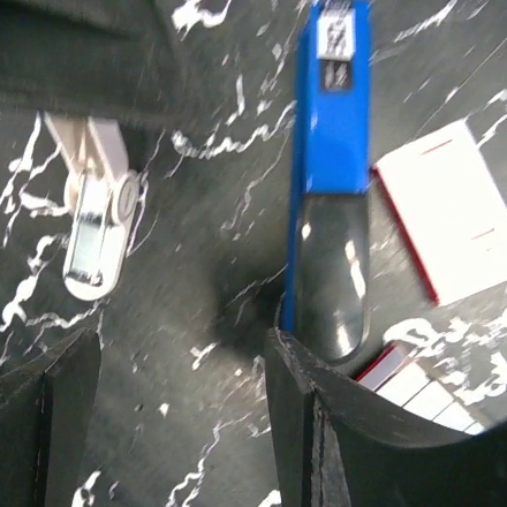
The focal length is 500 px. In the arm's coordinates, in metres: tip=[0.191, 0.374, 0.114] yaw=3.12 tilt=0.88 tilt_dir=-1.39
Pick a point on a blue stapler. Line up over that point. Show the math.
Blue stapler: at (327, 271)
Spot straight below the gripper: (234, 314)
Gap right in the picture: about 0.044 m
Gap up in the picture: about 0.021 m
Picture right, in the arm's axes = (cos(yaw), sin(yaw)) = (cos(3.12), sin(3.12)) = (-1.000, 0.022)
Picture up, in the arm's axes = (-sin(yaw), cos(yaw)) = (-0.022, -1.000)
Move = gap right * picture right + gap up * picture up = 0.044 * (-1.000, 0.022) + 0.021 * (-0.022, -1.000) = (-0.044, -0.020) m
New position = tip + move = (0.191, 0.374) + (-0.044, -0.020) = (0.147, 0.354) m
Length of the move = sqrt((-0.044)^2 + (-0.020)^2) = 0.048 m
Lined up already (within 0.02 m)? 0.048 >= 0.02, so no
